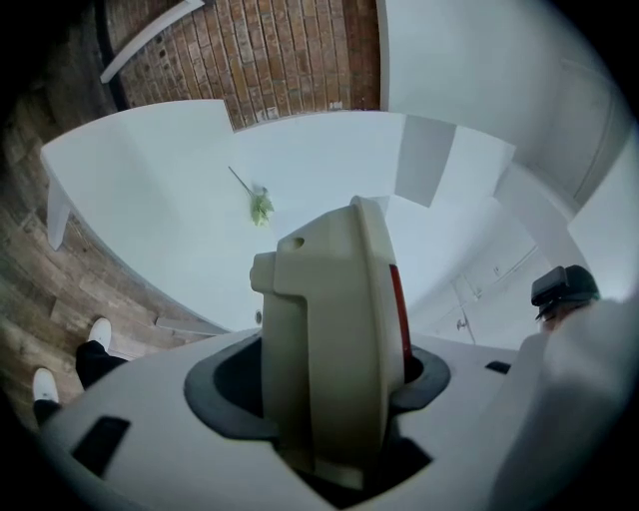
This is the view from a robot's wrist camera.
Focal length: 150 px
Depth comparison between point (380, 236) and point (181, 227): which is farther?
Point (181, 227)
Calculate the distance from point (380, 236) to point (275, 375). (Unit: cm)
10 centimetres
What's the camera's distance to point (286, 321)? (Unit: cm)
8 centimetres
Q: distance between point (274, 268) and point (286, 321)? (Unit: cm)
3 centimetres
what depth is point (227, 145) at
(Unit: cm)
35 centimetres
Looking at this photo, what's the depth of point (221, 178)? (Unit: cm)
36 centimetres
